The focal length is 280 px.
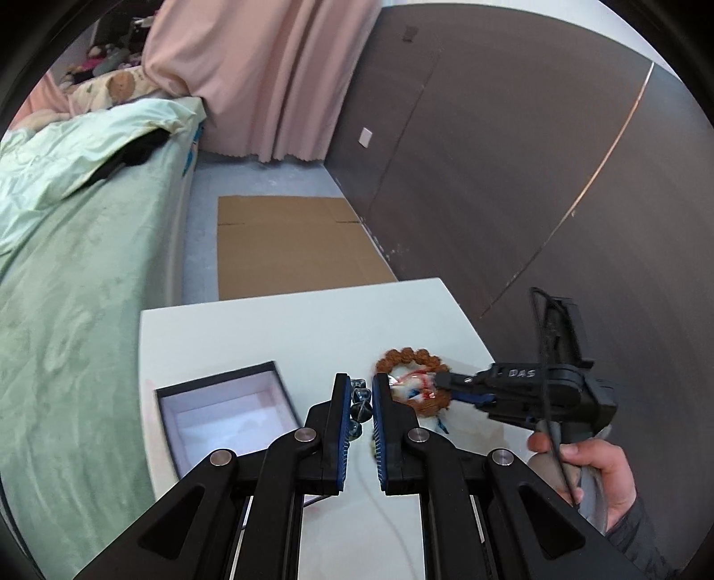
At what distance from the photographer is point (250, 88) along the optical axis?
3.212ft

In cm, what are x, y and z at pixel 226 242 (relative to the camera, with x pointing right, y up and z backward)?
(-51.8, 26.4, -96.5)

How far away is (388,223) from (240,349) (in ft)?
3.251

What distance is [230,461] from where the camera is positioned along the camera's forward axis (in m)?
0.060

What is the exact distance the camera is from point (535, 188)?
55.4 centimetres

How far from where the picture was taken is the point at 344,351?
31.0 centimetres

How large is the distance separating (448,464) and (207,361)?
256 mm

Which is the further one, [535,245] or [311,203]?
[311,203]

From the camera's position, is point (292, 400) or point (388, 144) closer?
point (292, 400)

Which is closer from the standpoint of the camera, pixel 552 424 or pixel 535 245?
pixel 552 424

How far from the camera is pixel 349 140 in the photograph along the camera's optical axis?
4.336 ft

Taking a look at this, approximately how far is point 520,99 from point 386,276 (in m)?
0.840

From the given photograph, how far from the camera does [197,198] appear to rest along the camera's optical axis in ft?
3.532

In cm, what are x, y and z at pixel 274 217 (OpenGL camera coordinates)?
(-38.0, 41.9, -115.0)

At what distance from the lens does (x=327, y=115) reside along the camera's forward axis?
1296 mm

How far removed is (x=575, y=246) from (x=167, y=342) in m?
0.780

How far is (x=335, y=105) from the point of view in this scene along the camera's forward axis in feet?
4.145

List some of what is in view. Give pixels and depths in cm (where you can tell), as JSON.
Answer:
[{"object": "brown beaded bracelet", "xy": [413, 357]}, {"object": "open black box", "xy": [227, 412], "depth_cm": 22.2}, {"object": "white table", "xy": [290, 321], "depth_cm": 31.2}, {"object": "dark wall", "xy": [513, 178], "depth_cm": 60.5}]
